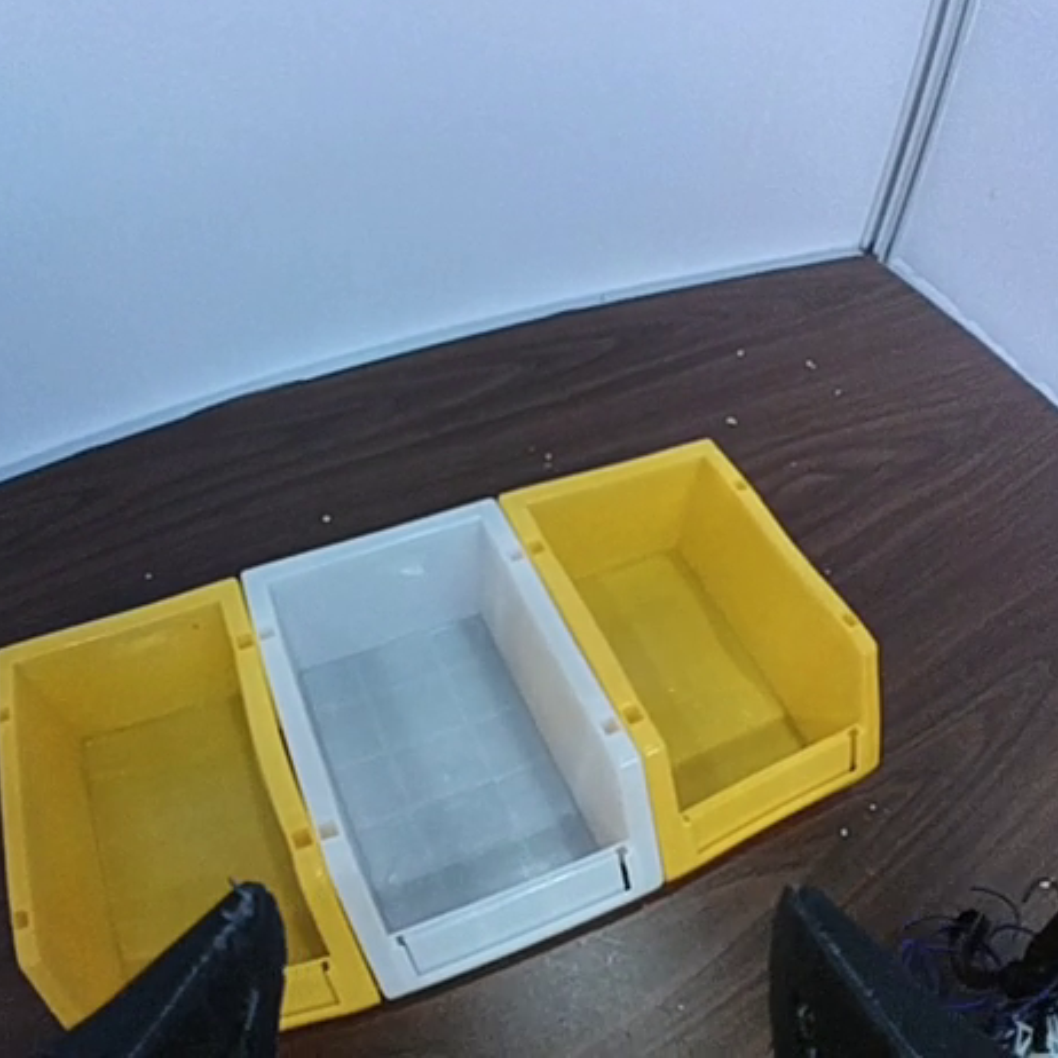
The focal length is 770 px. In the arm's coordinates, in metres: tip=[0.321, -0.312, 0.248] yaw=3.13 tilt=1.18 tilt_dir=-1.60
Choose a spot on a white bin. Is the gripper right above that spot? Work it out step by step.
White bin: at (569, 672)
Spot straight below the gripper: (495, 1055)
Offset right in the picture ≈ 0.024 m
Offset up in the picture ≈ 0.139 m
Picture right, in the arm's axes = (cos(yaw), sin(yaw)) = (cos(3.13), sin(3.13)) = (-1.000, 0.012)
Picture up, in the arm's axes = (-sin(yaw), cos(yaw)) = (-0.012, -1.000)
Move = offset right × picture right + offset up × picture up = 0.024 × (-1.000, 0.012) + 0.139 × (-0.012, -1.000) = (-0.026, -0.139) m
Target = tip + move = (0.321, -0.312) + (-0.026, -0.139) = (0.295, -0.451) m
Length of the move = √((-0.026)² + (-0.139)²) = 0.141 m
Lined up (within 0.02 m)? 0.141 ≥ 0.02, so no
